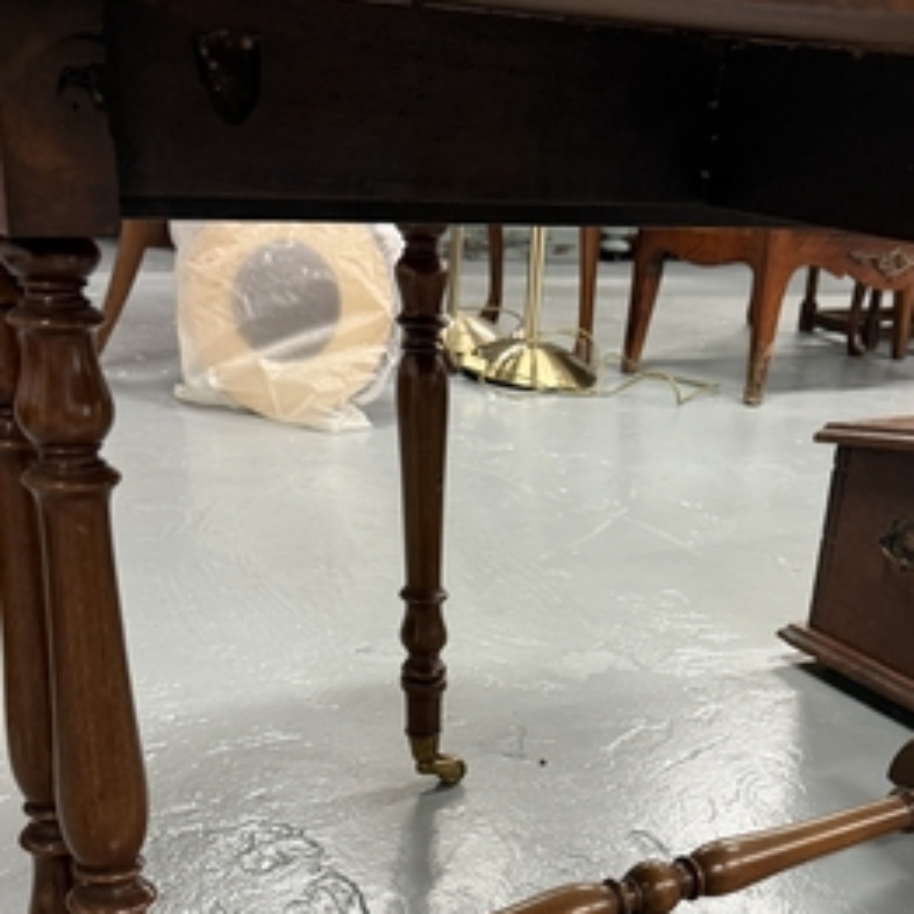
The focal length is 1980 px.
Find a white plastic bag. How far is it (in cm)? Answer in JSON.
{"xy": [287, 315], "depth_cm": 309.8}
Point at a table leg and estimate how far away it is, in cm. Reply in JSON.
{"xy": [92, 765], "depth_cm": 118.1}
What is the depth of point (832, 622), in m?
2.127
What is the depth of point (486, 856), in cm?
167.9
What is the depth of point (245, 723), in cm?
188.3
